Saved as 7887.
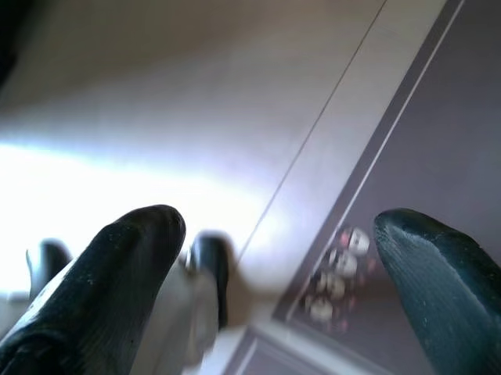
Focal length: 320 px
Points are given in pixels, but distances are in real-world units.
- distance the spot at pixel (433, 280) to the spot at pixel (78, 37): 1.073 meters.
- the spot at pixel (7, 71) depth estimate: 0.883 meters.
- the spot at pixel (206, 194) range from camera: 0.643 meters.
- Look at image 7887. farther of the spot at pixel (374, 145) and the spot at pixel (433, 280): The spot at pixel (374, 145).
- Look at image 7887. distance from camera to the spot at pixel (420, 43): 0.647 meters.
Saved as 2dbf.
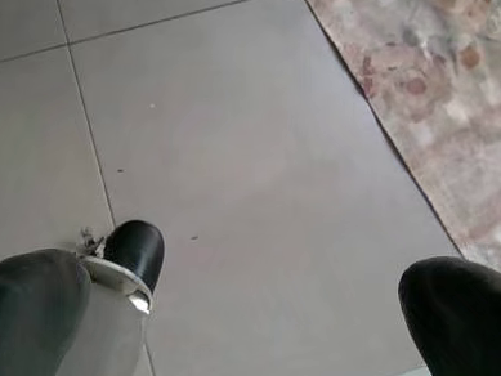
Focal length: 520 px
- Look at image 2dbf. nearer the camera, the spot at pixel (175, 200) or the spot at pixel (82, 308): The spot at pixel (82, 308).
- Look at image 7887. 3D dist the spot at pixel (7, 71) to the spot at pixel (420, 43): 1.062 meters.
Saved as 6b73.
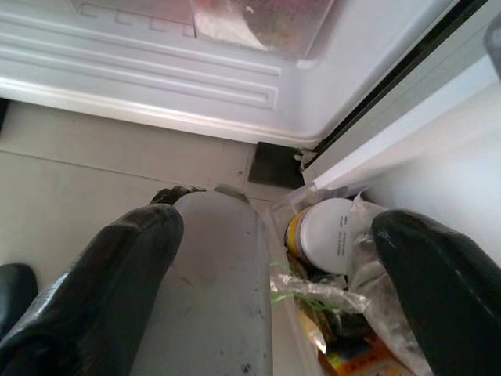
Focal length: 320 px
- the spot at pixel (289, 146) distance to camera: 0.502 meters.
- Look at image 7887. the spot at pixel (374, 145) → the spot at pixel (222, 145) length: 0.309 meters.
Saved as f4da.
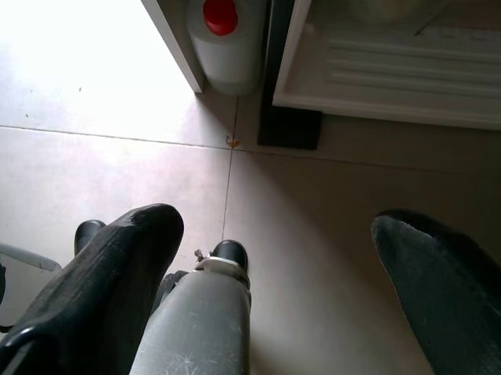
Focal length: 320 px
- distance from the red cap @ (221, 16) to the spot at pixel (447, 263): 0.400 meters.
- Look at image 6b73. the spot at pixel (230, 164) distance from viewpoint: 0.543 meters.
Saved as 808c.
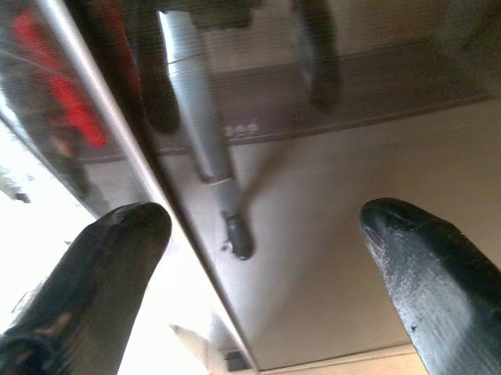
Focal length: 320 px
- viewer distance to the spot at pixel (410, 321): 0.077 meters.
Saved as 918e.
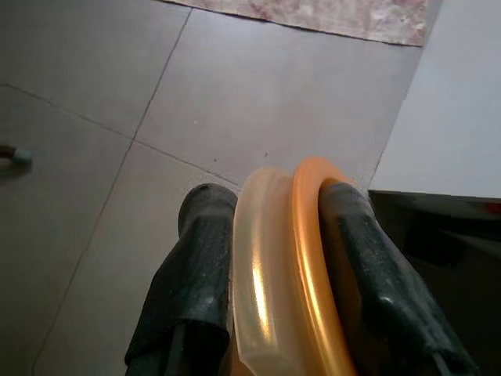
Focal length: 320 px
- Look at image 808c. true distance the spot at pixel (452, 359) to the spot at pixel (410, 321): 0.012 meters.
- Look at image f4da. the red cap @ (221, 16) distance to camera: 0.387 meters.
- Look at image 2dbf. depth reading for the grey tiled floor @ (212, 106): 0.651 meters.
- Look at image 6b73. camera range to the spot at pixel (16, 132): 0.531 meters.
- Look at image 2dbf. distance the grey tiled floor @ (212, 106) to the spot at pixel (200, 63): 0.055 meters.
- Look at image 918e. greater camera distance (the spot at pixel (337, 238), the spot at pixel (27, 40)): The spot at pixel (27, 40).
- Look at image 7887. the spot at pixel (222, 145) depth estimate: 0.650 meters.
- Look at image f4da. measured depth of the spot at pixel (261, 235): 0.627 meters.
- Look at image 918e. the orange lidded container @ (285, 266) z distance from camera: 0.067 meters.
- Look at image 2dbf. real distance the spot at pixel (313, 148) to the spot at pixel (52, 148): 0.325 meters.
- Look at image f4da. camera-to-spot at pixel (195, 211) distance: 0.632 meters.
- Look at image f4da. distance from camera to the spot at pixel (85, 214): 0.635 meters.
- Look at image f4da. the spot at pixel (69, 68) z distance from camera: 0.648 meters.
